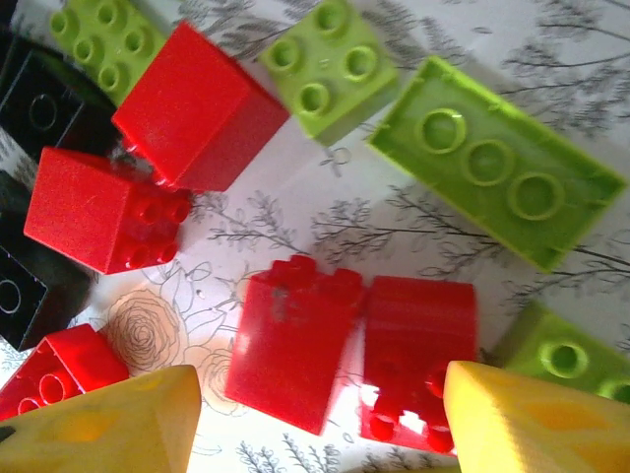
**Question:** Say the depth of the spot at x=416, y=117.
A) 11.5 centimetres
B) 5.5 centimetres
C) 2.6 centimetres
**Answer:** A)

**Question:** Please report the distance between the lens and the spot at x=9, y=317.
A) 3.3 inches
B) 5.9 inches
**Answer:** B)

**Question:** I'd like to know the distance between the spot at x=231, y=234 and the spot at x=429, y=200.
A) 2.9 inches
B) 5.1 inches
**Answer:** A)

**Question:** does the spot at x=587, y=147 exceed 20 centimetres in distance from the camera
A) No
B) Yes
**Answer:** A)

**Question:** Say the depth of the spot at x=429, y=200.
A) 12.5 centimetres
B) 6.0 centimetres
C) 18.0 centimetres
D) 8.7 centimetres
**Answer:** A)

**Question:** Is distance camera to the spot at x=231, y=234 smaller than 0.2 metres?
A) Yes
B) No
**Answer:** A)

